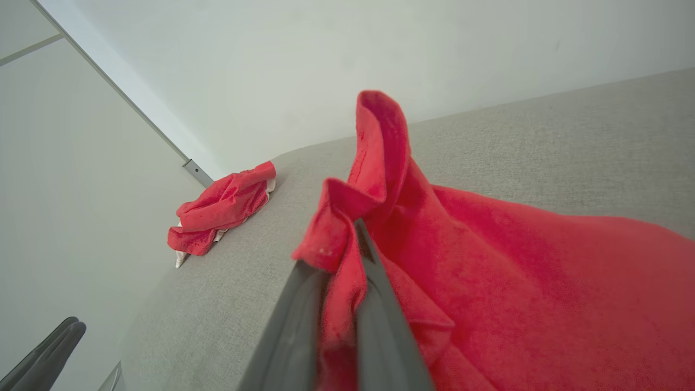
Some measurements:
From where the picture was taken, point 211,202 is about 417 mm away.
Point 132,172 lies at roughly 890 mm from the camera.
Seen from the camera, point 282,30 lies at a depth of 545 mm.
